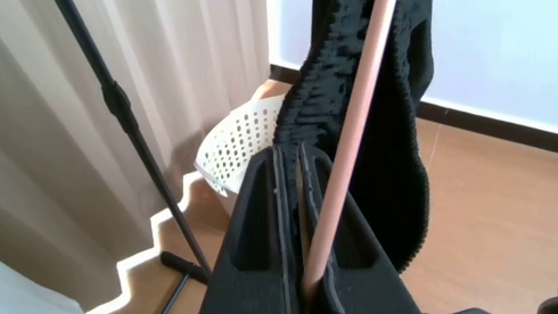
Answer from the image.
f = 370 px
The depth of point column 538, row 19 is 118.5 cm.
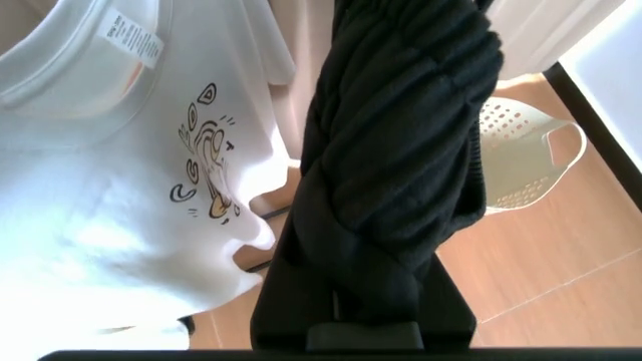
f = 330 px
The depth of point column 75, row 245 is 24.0 cm.
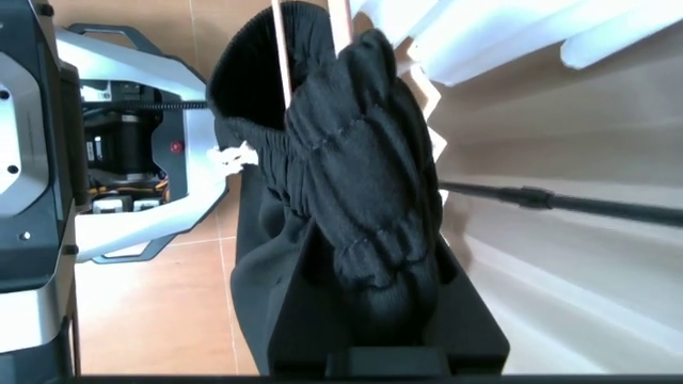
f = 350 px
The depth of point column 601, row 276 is 71.2 cm.
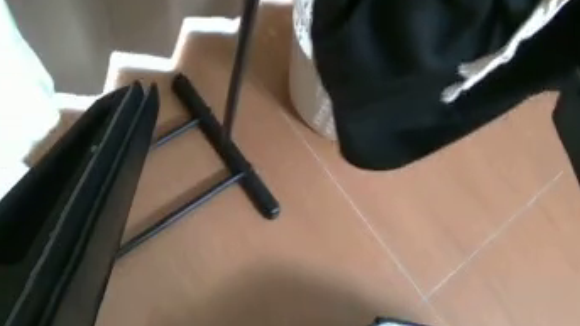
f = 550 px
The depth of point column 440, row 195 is 134.7 cm.
